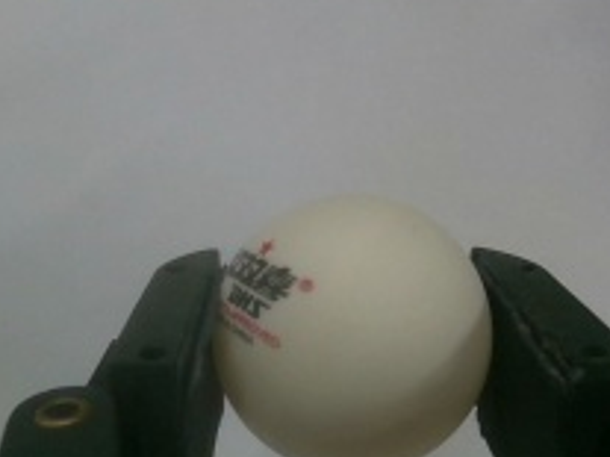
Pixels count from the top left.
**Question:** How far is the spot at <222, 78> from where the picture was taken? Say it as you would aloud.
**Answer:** twenty-seven centimetres

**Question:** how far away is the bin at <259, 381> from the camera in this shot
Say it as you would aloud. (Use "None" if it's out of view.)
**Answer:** None

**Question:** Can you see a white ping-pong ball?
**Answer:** yes

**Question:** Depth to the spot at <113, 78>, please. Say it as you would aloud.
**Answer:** twenty-six centimetres

